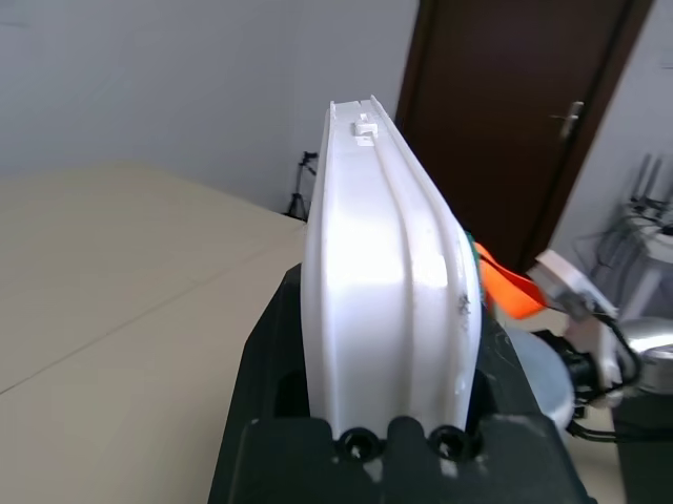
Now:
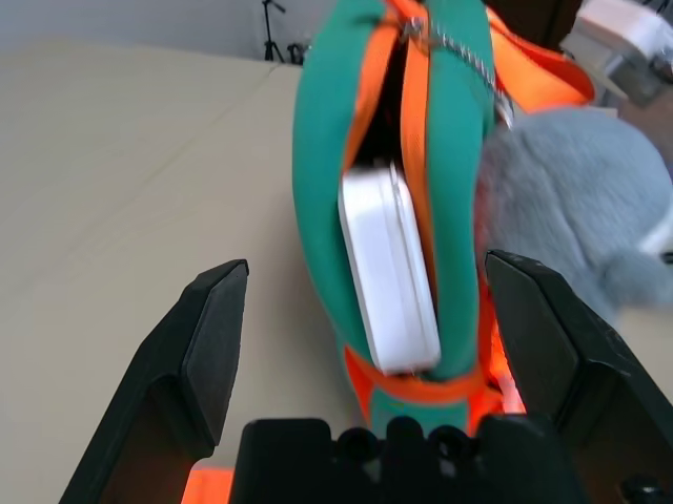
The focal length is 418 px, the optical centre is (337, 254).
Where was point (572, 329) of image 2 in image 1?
on the gripper
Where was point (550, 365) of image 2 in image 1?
on the gripper
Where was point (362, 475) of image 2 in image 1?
on the gripper
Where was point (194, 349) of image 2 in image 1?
on the gripper
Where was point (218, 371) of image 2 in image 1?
on the gripper
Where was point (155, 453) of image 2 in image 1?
on the gripper
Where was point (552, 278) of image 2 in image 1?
on the gripper
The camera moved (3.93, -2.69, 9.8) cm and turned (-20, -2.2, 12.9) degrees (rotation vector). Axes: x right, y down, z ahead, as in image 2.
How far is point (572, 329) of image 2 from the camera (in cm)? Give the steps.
Match in image 1: it moves with the camera, so can't triangulate
Depth by eye ~ 8.1 cm
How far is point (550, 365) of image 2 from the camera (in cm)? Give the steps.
Match in image 1: it moves with the camera, so can't triangulate
Depth by eye ~ 8.4 cm
